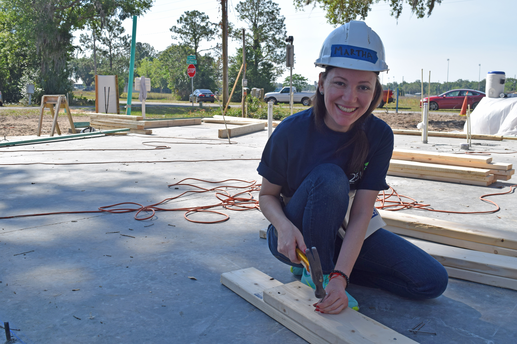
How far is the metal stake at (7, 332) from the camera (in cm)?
182.6
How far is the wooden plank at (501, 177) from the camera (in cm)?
557.8
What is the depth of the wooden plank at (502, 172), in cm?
555.1
